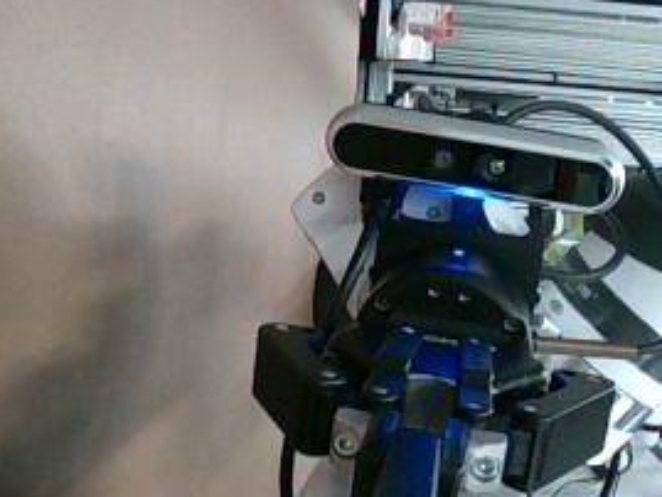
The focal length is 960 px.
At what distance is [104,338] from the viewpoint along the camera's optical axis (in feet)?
1.534

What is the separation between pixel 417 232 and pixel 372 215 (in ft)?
0.067

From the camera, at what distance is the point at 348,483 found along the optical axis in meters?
0.250

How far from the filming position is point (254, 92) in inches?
29.79

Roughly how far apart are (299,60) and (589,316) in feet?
1.671

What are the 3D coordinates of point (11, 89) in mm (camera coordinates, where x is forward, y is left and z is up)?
(358, 113, 56)

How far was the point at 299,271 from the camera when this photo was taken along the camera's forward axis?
1.044m

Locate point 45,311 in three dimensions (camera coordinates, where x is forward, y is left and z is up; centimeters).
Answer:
(40.2, 11.5, -2.6)

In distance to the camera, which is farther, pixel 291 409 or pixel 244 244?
pixel 244 244

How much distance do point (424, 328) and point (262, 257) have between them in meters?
0.524

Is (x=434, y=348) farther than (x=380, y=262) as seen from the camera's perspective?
No

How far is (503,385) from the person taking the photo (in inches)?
11.61

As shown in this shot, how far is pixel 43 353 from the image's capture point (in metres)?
0.401

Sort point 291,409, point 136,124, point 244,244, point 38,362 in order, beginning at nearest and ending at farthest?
point 291,409, point 38,362, point 136,124, point 244,244

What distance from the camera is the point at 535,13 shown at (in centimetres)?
139.0

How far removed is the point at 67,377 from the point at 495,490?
8.97 inches

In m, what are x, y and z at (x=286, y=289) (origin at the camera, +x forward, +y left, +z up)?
(0.962, 0.042, -0.042)

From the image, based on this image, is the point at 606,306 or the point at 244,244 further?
the point at 244,244

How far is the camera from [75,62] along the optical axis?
0.413 metres

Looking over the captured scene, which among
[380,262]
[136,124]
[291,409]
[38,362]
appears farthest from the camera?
[136,124]

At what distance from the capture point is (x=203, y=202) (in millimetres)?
630

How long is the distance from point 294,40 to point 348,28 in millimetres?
416

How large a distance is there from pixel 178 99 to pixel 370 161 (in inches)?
9.51
